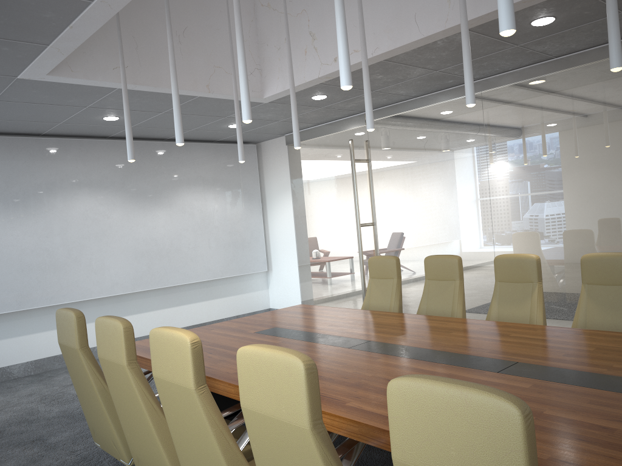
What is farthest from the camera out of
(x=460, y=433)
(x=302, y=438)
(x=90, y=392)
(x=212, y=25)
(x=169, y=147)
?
(x=169, y=147)

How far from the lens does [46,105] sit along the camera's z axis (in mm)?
6313

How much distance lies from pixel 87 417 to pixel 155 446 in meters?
1.22

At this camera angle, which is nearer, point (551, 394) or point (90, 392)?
point (551, 394)

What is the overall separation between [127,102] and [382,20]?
2.66m

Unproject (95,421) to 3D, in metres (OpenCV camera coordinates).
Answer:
(-1.60, 1.40, 4.00)

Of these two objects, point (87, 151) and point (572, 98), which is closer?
point (572, 98)

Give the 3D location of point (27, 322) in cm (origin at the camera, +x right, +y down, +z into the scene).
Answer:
(-413, 131, 786)

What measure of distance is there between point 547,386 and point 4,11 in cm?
419

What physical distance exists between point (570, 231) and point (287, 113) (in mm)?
4185

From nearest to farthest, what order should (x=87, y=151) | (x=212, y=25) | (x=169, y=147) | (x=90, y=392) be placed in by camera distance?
(x=90, y=392) → (x=212, y=25) → (x=87, y=151) → (x=169, y=147)

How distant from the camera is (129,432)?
11.4 feet

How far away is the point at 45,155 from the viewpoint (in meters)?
7.92

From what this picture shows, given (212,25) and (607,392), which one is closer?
(607,392)

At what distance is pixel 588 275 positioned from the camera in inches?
177

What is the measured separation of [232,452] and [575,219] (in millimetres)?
5171

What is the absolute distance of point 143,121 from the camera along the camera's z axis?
7678 millimetres

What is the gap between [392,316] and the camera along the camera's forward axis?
5165mm

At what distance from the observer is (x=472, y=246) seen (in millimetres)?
7267

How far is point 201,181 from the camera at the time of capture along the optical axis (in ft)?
31.6

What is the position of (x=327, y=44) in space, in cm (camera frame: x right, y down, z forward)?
(18, -209, 596)

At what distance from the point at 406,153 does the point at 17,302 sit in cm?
596

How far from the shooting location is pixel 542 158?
647 cm
